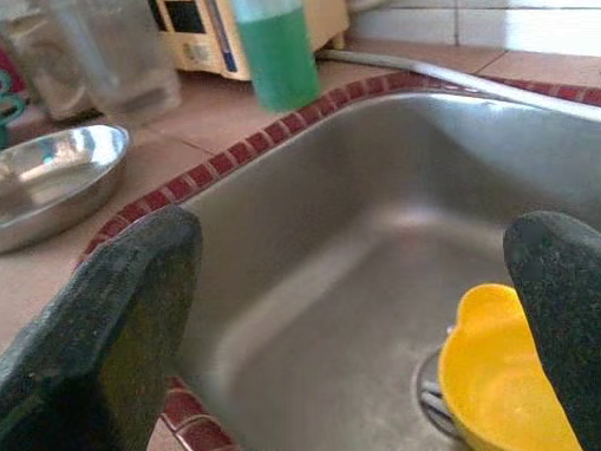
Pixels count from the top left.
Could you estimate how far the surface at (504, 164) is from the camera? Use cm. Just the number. 38.6
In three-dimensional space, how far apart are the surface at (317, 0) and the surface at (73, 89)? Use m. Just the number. 0.273
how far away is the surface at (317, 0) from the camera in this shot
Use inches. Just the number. 18.2
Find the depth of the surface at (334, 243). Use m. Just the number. 0.461
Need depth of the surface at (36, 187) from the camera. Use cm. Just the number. 40.8
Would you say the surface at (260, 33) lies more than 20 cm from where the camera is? Yes
